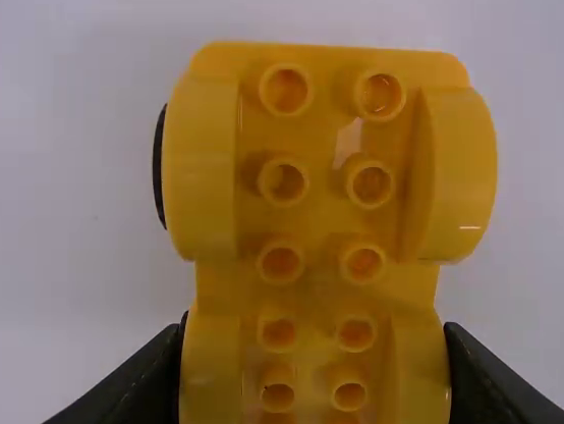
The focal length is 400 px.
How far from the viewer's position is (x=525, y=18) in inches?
4.36

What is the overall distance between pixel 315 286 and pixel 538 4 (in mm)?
106

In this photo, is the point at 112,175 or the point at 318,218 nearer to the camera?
the point at 318,218

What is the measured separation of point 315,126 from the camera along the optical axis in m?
0.070

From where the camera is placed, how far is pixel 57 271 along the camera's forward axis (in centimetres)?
14.9

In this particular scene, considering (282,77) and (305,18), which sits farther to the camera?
(305,18)

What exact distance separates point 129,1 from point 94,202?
66 millimetres

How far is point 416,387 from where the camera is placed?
0.063 meters

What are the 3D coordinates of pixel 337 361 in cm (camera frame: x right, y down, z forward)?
(1.2, 3.2, 8.5)

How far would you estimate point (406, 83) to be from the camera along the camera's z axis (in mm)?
70

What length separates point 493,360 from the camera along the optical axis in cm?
7.2

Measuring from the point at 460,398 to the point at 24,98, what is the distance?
0.490ft

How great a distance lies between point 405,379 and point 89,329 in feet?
0.427

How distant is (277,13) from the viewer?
0.117m

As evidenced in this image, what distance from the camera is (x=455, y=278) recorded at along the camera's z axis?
13.6 centimetres

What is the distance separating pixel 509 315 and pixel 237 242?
0.115 meters

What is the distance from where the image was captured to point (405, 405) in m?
0.067

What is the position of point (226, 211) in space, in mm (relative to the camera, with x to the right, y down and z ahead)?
(-9, 0, 66)

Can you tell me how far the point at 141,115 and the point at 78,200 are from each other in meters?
0.038

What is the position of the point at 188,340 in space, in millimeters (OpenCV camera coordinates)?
(-18, 25, 80)
